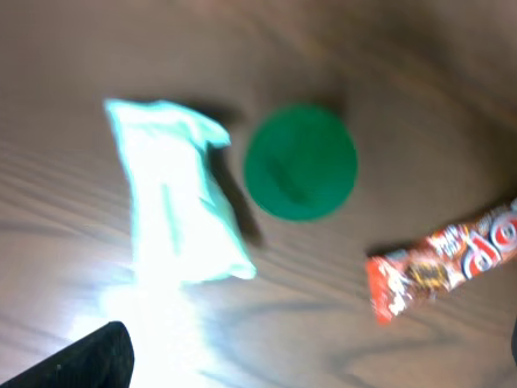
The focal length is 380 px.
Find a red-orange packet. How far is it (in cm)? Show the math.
Position in the image: (416, 274)
Opposite edges: (448, 226), (470, 277)
Size in the image = √((470 - 448)² + (277 - 226)²) = 56 px
Physical size ≈ 4.4 cm
Distance = focal length × physical size / size in the image = 380 × 4.4 / 56 = 29.9 cm
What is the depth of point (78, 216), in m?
0.264
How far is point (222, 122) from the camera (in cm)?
28.1
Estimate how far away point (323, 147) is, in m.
0.208
